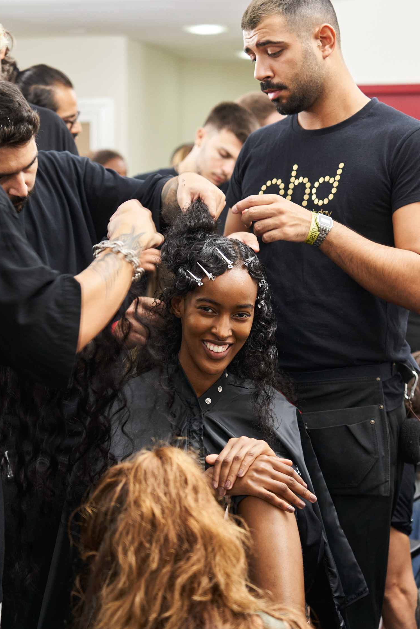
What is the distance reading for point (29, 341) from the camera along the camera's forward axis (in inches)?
42.4

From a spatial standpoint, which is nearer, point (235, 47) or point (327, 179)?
point (327, 179)

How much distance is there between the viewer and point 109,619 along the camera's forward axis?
3.32 feet

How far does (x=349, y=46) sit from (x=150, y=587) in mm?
4655

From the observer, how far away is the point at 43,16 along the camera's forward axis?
244 inches

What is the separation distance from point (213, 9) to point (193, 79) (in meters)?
2.38

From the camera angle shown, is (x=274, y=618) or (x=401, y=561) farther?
(x=401, y=561)

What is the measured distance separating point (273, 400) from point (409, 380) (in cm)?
47

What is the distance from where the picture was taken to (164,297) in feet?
6.09

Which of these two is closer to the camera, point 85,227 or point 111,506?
point 111,506

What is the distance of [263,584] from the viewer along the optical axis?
144 centimetres

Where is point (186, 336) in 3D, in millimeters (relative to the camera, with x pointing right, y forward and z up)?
(-60, 1789, -56)

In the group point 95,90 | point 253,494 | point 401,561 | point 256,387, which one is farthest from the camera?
point 95,90

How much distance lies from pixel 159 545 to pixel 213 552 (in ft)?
0.26

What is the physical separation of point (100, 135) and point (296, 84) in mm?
5390

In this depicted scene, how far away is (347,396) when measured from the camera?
187 centimetres

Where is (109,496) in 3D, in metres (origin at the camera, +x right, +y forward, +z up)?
(-0.16, 1.10, -0.28)

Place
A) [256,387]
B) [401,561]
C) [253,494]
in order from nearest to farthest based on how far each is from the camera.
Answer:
[253,494] < [256,387] < [401,561]

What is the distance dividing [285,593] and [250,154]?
1246mm

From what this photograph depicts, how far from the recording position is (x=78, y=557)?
1591 mm

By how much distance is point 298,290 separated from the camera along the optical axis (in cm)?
191

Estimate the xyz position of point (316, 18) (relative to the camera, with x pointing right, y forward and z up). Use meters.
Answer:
(0.29, 1.90, 0.79)

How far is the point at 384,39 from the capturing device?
16.0ft
